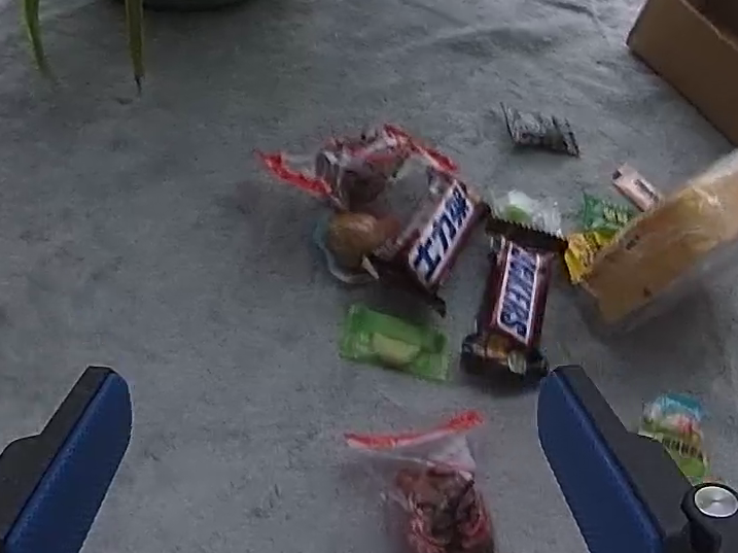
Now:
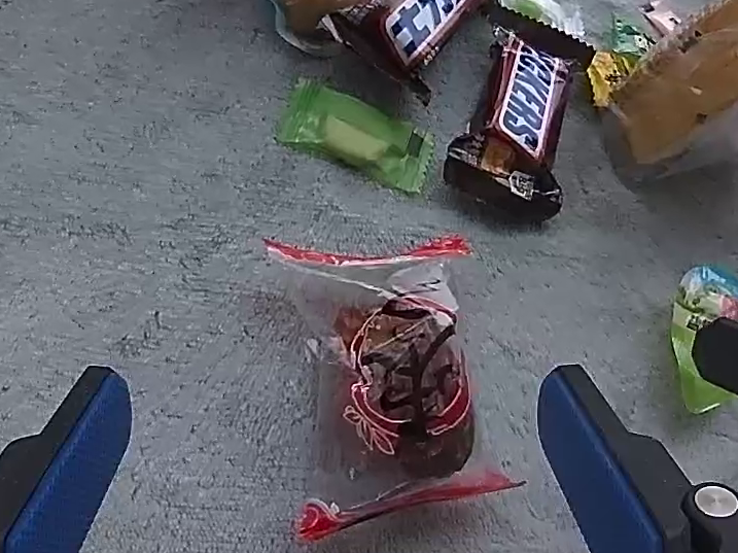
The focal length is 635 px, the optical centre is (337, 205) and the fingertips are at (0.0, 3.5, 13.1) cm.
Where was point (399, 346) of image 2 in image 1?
[440, 496]
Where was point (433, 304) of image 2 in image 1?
[460, 467]
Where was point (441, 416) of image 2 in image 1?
[470, 535]
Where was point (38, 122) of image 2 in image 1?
[168, 360]
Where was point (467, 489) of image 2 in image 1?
out of view
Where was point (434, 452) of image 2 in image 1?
out of view
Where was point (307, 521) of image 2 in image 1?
out of view
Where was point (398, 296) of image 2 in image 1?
[436, 463]
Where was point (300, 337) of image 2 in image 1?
[373, 491]
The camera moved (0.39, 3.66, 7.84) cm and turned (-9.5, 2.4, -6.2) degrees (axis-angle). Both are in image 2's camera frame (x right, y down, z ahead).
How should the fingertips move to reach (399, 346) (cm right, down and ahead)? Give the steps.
In image 1: (440, 496)
Lens distortion: too large to triangulate
Estimated depth ~ 13.3 cm
Right of the camera = (x - centre x) * depth / focal length = (399 - 337) * 13.3 / 635 = 1.3 cm
Down from the camera = (y - centre y) * depth / focal length = (346 - 205) * 13.3 / 635 = 3.0 cm
From the fingertips = (right, down, depth) - fingertips = (1.3, 3.0, 13.3) - (0.0, 3.5, 13.1) = (1.3, -0.5, 0.2) cm
If I closed now, would that point be between the fingertips? yes
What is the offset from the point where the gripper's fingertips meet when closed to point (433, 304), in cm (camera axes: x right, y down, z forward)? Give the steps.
In image 1: (460, 467)
Lens distortion: too large to triangulate
Estimated depth ~ 13.8 cm
Right of the camera = (x - centre x) * depth / focal length = (433 - 337) * 13.8 / 635 = 2.1 cm
Down from the camera = (y - centre y) * depth / focal length = (304 - 205) * 13.8 / 635 = 2.2 cm
From the fingertips = (right, down, depth) - fingertips = (2.1, 2.2, 13.8) - (0.0, 3.5, 13.1) = (2.1, -1.3, 0.7) cm
If I closed now, would that point be between the fingertips? maybe
